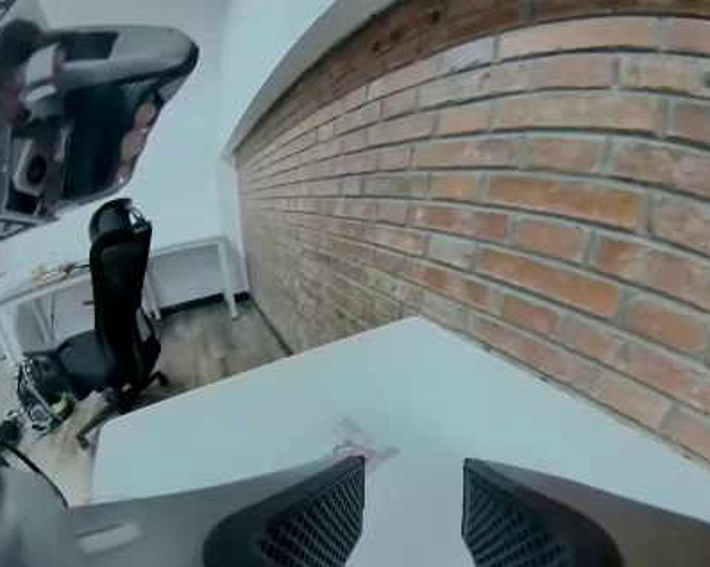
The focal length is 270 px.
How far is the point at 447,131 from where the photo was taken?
0.42 meters

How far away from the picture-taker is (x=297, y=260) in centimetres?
117.4

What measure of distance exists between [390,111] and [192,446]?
2.168 feet

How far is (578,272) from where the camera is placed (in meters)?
0.27

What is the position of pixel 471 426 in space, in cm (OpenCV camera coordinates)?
(13.2, 16.7, 26.5)

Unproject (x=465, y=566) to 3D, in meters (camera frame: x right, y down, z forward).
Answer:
(0.074, 0.217, 0.126)

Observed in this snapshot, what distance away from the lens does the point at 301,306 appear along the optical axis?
126.5 cm

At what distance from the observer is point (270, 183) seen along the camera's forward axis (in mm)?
1349

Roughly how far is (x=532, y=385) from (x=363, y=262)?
507mm

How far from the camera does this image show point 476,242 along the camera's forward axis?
0.41 meters

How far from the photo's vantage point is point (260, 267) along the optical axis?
74.53 inches

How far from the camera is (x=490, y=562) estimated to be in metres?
0.05

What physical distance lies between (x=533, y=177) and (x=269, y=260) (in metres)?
1.51

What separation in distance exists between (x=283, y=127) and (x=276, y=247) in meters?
0.58

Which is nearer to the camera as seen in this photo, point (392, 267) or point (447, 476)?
point (447, 476)

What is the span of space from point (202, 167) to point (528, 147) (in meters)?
2.50

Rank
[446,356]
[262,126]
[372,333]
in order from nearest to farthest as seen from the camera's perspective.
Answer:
[446,356]
[372,333]
[262,126]

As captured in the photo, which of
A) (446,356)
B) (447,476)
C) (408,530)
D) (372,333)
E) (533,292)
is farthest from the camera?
(372,333)

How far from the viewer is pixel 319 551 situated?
0.195 ft

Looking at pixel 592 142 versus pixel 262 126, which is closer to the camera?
pixel 592 142

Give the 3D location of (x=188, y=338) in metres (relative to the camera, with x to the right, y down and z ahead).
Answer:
(-1.306, 0.379, 1.998)

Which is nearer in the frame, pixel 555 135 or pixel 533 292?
pixel 555 135

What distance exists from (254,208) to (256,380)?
5.160 ft
